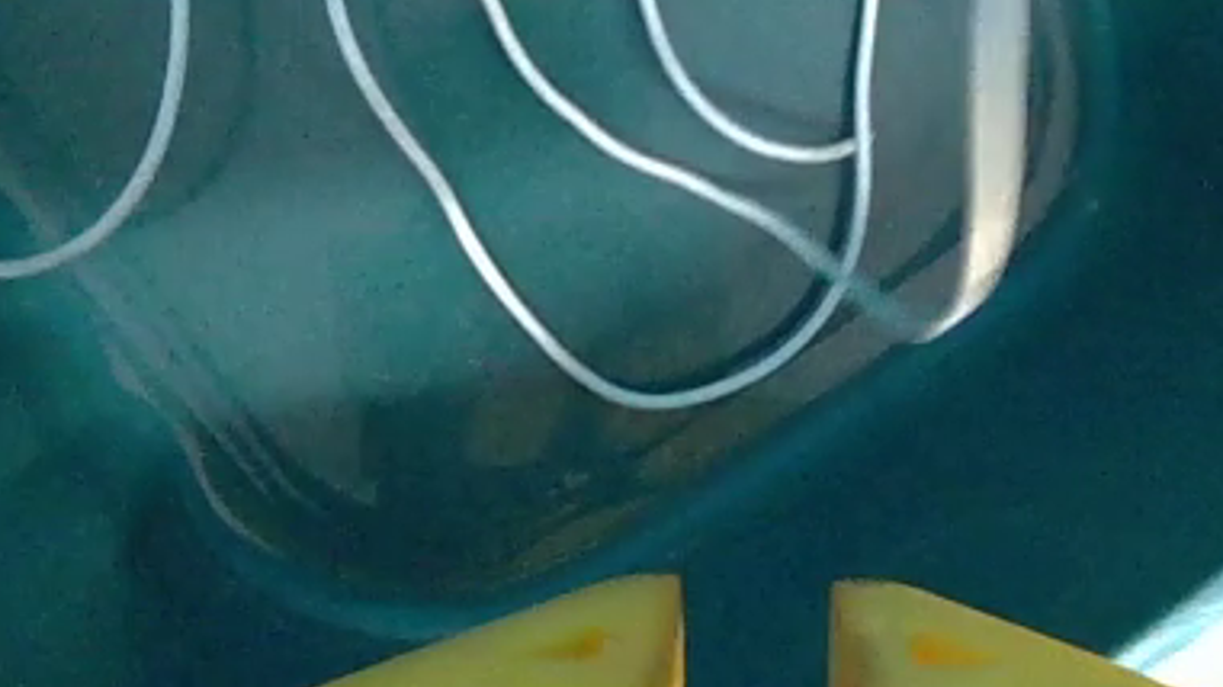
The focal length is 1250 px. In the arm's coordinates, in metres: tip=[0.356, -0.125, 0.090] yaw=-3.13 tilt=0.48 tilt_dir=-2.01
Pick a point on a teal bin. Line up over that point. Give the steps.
Teal bin: at (49, 524)
Where the gripper would land: (636, 422)
Offset right in the image: about -0.066 m
Offset up in the image: about -0.003 m
Image right, in the arm's axes = (cos(yaw), sin(yaw)) = (cos(-3.13), sin(-3.13)) = (-1.000, -0.012)
Image up, in the arm's axes = (-sin(yaw), cos(yaw)) = (0.012, -1.000)
Move = offset right * image right + offset up * image up = -0.066 * (-1.000, -0.012) + (-0.003) * (0.012, -1.000) = (0.066, 0.004) m
Target = tip + move = (0.356, -0.125) + (0.066, 0.004) = (0.422, -0.121) m
Length of the move = sqrt(0.066^2 + 0.004^2) = 0.066 m
Already lined up (within 0.02 m)? 0.066 >= 0.02, so no
